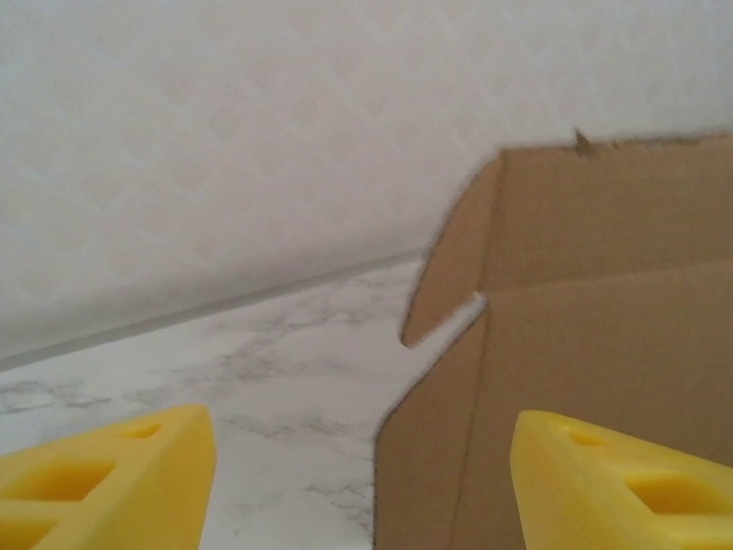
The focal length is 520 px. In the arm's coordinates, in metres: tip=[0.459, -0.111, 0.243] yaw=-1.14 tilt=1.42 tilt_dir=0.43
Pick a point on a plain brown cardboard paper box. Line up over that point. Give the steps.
Plain brown cardboard paper box: pixel (623, 262)
Where the gripper would land: below the image
Gap right in the image ~ 0.084 m
Gap up in the image ~ 0.078 m
Image right, in the arm's axes = (cos(yaw), sin(yaw)) = (cos(-1.14), sin(-1.14)) = (0.418, -0.909)
Image up, in the arm's axes = (-sin(yaw), cos(yaw)) = (0.909, 0.418)
Move = gap right * image right + gap up * image up = 0.084 * (0.418, -0.909) + 0.078 * (0.909, 0.418) = (0.106, -0.044) m
Target = tip + move = (0.459, -0.111) + (0.106, -0.044) = (0.565, -0.155) m
Length of the move = sqrt(0.106**2 + (-0.044)**2) = 0.115 m
Lined up before the move (within 0.02 m)? 0.115 >= 0.02, so no
